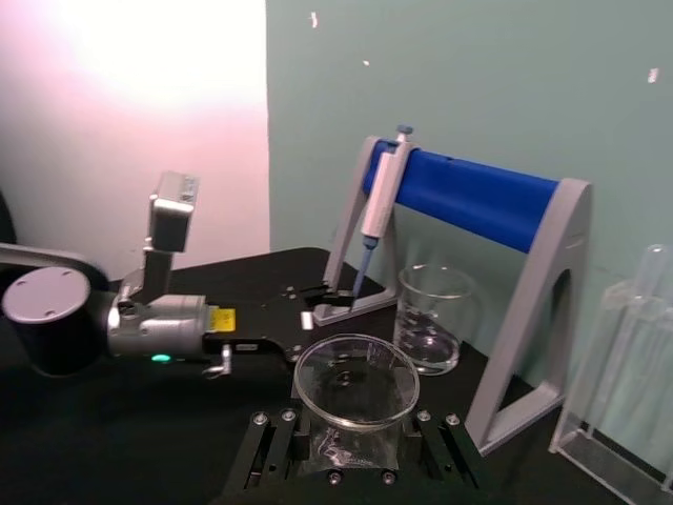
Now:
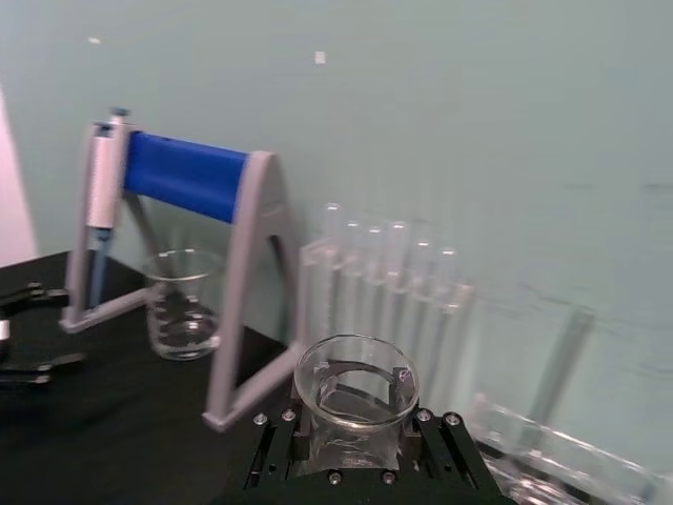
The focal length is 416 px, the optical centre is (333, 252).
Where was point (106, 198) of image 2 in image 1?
[380, 210]
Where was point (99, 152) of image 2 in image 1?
[381, 166]
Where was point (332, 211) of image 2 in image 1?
[656, 254]
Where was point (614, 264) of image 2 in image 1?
out of view
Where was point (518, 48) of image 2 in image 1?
out of view
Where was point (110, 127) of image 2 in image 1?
[397, 144]
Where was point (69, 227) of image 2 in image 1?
[305, 227]
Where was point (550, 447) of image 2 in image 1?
out of view
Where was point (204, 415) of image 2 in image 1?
hidden
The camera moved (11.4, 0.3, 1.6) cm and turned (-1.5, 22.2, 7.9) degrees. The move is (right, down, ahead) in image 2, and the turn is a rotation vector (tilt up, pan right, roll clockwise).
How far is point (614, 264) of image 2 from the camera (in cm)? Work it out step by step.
Same point in image 1: out of view, so can't triangulate
Estimated depth ~ 31.7 cm
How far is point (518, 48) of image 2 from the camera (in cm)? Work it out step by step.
Same point in image 1: out of view, so can't triangulate
Estimated depth ~ 31.2 cm
